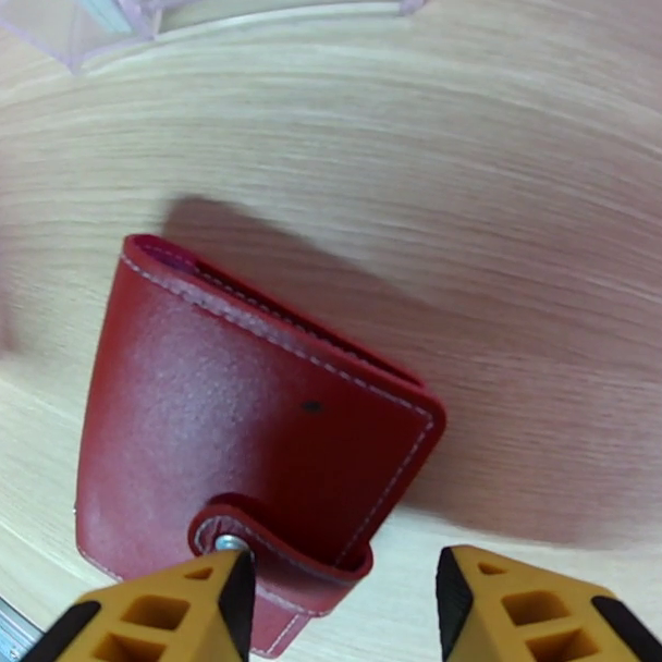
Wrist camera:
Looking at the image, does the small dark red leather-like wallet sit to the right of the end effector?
no
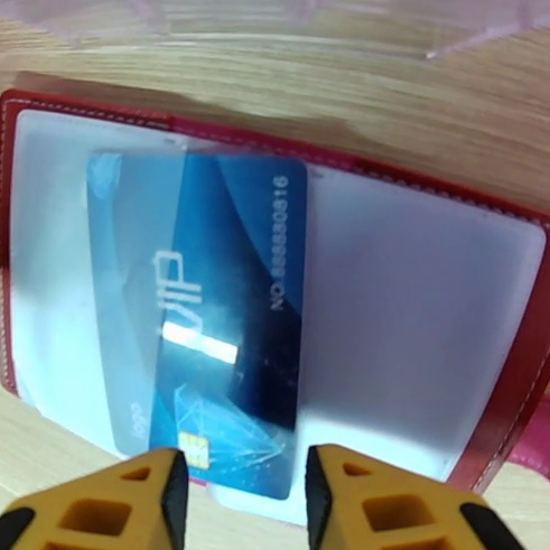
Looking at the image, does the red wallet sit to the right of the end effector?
yes
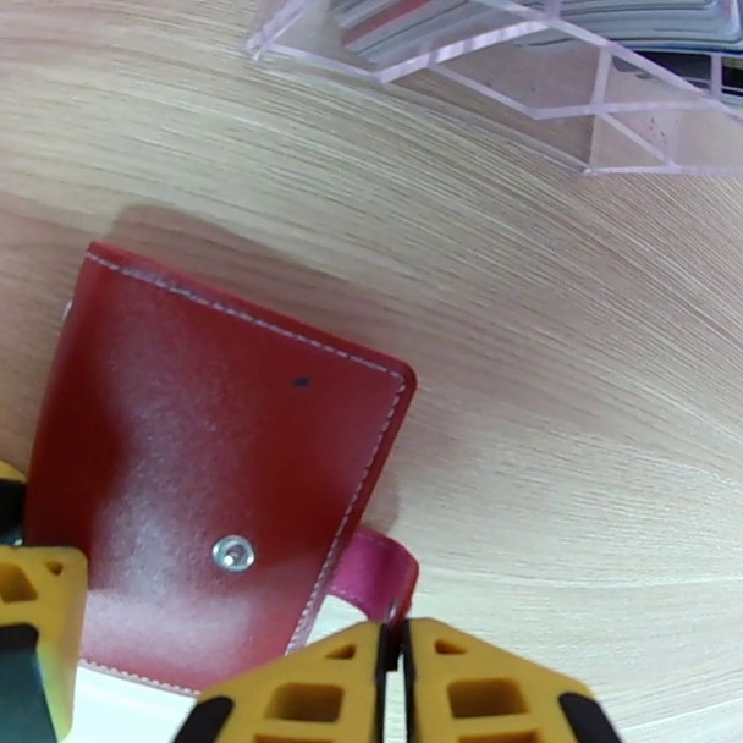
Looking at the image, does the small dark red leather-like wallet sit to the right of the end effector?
no
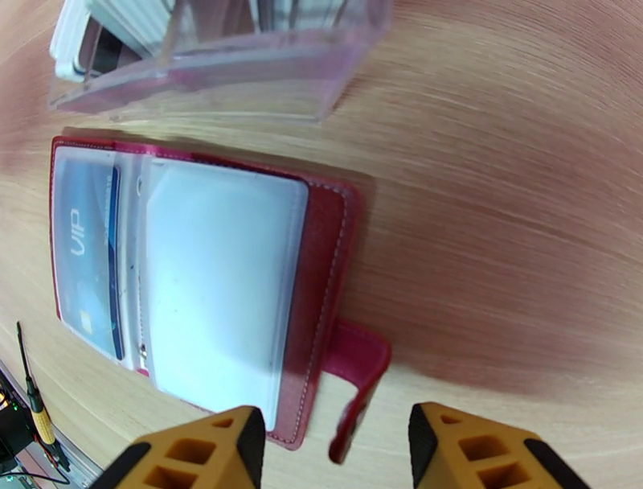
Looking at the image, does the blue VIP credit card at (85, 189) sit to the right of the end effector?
no
